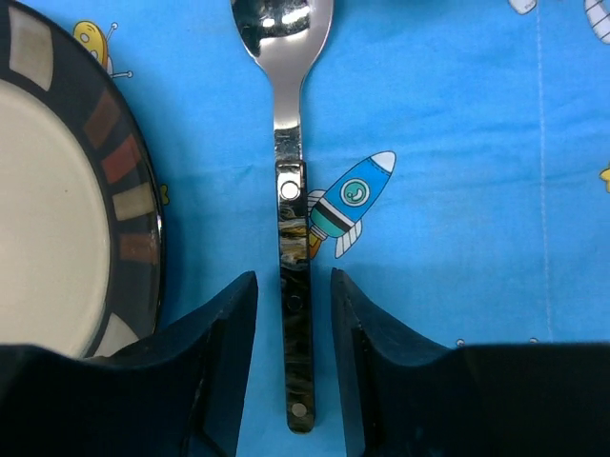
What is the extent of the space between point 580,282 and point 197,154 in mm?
165

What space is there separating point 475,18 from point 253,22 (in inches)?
3.50

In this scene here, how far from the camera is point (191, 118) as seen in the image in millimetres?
168

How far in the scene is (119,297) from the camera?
6.35 inches

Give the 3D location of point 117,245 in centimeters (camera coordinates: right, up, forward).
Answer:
(-8.2, -0.6, 16.2)

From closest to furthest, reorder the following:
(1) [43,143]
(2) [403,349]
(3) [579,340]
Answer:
(2) [403,349] < (3) [579,340] < (1) [43,143]

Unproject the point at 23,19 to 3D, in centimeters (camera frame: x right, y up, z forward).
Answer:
(-11.8, 8.9, 15.6)

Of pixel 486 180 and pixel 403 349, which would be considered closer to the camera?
pixel 403 349

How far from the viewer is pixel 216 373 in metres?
0.082

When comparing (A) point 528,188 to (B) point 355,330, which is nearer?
(B) point 355,330

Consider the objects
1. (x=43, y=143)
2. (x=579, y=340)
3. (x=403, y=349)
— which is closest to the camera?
(x=403, y=349)

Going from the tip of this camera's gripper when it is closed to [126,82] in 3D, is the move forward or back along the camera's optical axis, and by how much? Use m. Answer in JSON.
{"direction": "forward", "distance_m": 0.023}

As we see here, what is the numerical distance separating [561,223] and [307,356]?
113 mm

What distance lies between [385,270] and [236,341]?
7.5 cm

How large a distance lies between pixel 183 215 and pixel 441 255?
4.45 inches

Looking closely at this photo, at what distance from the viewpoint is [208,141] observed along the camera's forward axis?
0.167 m

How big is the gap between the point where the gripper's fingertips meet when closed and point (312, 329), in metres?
0.025

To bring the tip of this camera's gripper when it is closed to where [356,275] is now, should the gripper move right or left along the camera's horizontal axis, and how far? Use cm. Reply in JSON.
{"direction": "right", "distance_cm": 2.6}

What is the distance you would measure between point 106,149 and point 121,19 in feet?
0.213

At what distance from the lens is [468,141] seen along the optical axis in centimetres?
14.9

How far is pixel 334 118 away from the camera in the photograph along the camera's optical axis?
0.517ft

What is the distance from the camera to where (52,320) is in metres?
0.176

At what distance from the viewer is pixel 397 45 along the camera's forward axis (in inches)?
6.00

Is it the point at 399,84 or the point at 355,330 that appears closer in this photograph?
the point at 355,330

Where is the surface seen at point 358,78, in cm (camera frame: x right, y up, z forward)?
(2.2, 6.3, 15.5)

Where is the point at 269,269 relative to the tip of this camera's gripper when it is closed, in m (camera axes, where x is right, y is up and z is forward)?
(-0.011, 0.002, 0.015)

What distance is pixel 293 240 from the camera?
153mm
